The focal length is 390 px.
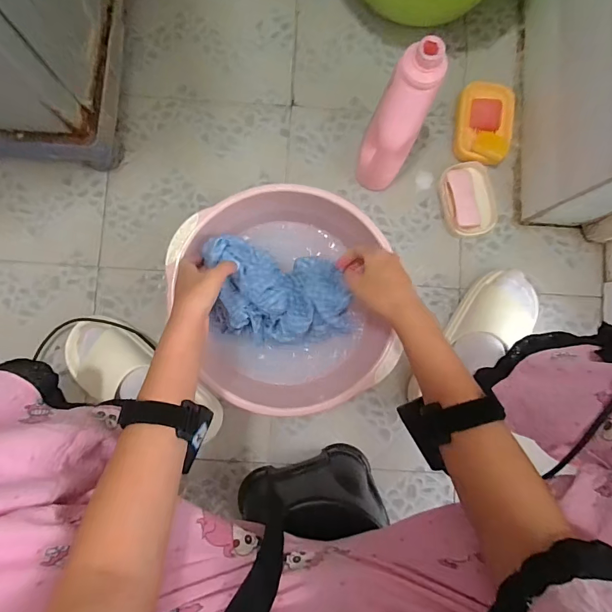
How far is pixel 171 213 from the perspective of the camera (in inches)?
25.59

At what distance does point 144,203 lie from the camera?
0.65 meters

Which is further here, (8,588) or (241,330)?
(241,330)

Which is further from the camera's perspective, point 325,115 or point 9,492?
point 325,115

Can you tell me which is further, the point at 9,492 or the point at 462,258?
the point at 462,258

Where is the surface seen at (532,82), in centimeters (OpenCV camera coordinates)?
(36.4, -36.0, 62.7)

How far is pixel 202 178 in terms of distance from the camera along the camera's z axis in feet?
2.15

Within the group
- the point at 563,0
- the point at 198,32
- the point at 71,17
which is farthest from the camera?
the point at 198,32

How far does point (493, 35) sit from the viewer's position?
2.203 ft

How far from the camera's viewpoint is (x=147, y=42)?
0.67 meters

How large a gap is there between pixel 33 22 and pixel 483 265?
27.35 inches

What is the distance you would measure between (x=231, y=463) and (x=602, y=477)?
486 millimetres

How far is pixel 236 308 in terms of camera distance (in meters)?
0.54

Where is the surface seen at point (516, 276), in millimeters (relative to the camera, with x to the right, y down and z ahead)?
(329, -47, 612)

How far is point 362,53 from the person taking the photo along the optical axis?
26.30 inches

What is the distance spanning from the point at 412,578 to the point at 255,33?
2.657 ft

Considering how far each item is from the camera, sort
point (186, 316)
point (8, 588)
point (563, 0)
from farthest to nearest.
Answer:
point (563, 0)
point (186, 316)
point (8, 588)

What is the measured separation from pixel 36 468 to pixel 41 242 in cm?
44.3

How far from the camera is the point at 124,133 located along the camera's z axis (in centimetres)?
65.0

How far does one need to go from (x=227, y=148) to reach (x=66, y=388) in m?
0.47

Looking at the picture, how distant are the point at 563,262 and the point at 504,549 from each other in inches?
20.68

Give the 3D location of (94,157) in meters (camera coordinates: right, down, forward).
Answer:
(-0.335, -0.235, 0.604)

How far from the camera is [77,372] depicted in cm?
57.9
